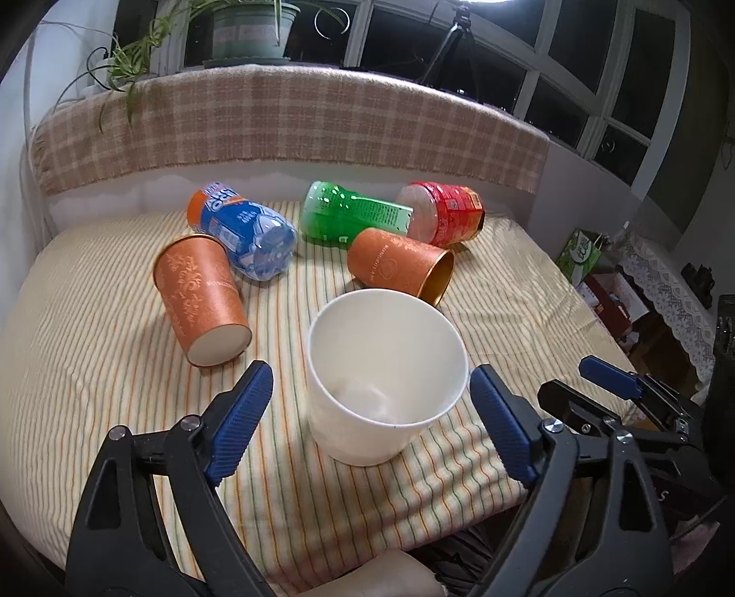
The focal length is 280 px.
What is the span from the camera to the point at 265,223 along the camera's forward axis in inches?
8.99

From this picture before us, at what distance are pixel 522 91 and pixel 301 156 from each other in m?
1.410

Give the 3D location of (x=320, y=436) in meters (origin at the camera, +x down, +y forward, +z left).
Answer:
(0.084, 0.145, 0.027)

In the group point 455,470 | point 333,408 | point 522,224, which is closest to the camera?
point 333,408

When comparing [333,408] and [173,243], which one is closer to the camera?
[333,408]

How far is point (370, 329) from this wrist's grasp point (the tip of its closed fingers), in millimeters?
34

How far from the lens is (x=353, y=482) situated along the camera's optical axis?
153mm

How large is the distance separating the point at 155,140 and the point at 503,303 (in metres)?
0.502

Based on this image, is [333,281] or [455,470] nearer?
[455,470]

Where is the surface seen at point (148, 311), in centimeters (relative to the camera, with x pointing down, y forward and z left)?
(2.0, 20.6, 20.6)

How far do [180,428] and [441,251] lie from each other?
218 mm

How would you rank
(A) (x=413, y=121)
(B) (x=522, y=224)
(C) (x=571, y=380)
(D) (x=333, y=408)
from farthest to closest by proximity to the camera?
(B) (x=522, y=224) → (A) (x=413, y=121) → (C) (x=571, y=380) → (D) (x=333, y=408)

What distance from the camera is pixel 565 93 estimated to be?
1024 mm

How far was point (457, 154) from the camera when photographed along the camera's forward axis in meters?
0.411

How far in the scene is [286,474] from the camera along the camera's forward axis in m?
0.148

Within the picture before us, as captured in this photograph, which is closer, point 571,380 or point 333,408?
point 333,408

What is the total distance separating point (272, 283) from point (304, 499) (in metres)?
0.196

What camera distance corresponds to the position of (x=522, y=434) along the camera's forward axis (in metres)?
0.068

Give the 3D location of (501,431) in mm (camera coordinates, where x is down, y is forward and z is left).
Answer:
(48, 80, -45)

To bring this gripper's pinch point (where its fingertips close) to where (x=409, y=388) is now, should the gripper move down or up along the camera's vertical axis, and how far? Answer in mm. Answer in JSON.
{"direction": "down", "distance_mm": 27}

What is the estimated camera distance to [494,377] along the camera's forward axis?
0.329ft

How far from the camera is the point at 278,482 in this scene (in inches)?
5.58

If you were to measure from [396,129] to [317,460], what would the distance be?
402 mm

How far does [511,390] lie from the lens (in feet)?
0.746

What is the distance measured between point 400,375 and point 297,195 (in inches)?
12.65

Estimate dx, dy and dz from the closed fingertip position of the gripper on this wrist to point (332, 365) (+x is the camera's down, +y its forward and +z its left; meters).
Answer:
(0.009, 0.032, 0.021)

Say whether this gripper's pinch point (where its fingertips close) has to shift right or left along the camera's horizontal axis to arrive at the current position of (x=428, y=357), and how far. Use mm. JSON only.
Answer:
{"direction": "right", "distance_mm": 34}
